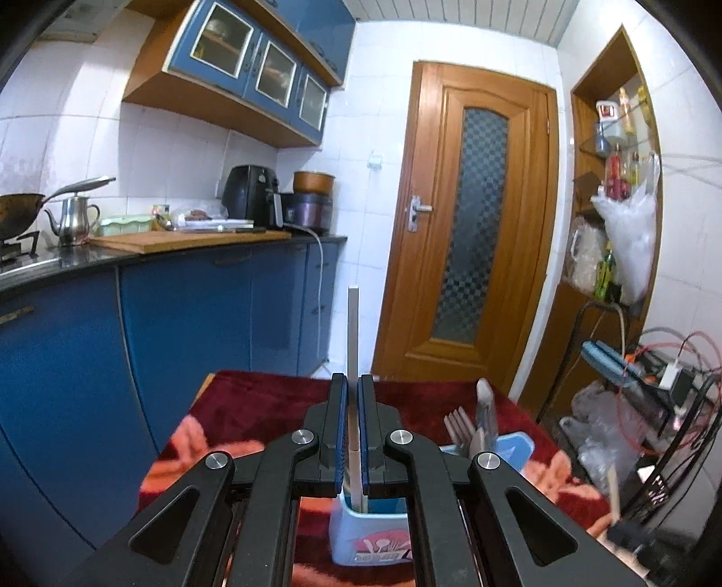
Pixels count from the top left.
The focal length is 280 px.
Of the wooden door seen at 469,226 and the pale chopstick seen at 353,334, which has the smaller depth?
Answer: the pale chopstick
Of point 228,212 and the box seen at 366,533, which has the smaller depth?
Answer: the box seen at 366,533
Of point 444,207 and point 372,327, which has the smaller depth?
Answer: point 444,207
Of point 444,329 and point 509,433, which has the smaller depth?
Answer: point 509,433
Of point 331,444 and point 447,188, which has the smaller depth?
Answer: point 331,444
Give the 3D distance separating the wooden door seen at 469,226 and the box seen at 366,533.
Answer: 138.5 centimeters
